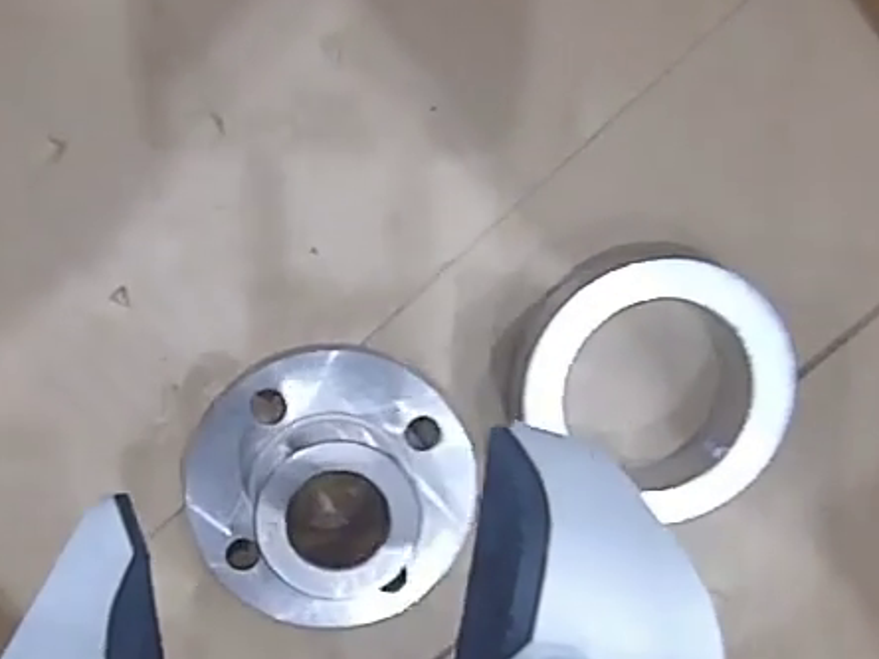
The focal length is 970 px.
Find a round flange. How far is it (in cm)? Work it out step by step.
Pixel: (325, 485)
Opposite edges: (330, 347), (330, 626)
Apparent size = 626 - 347 = 279 px
Real size ≈ 5.5 cm
Distance = focal length · real size / apparent size = 970 · 5.5 / 279 = 19.1 cm
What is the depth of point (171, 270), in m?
0.19
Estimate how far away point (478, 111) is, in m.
0.18
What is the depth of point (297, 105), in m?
0.18
